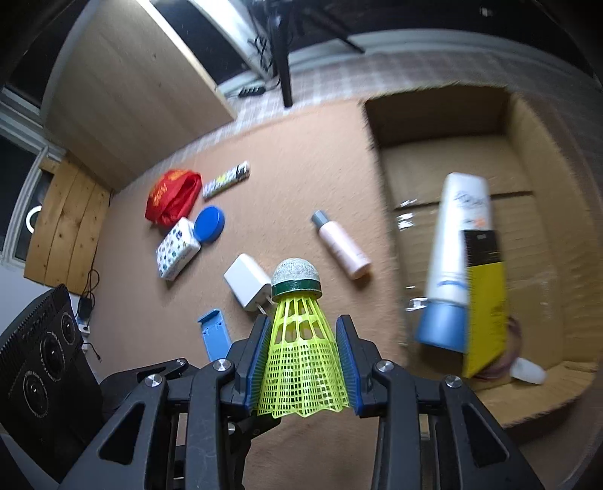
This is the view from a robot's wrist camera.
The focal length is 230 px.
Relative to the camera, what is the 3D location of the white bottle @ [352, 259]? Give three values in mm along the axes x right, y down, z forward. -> [37, -1, 169]
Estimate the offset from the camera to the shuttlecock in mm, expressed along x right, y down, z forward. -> [0, 45, 79]
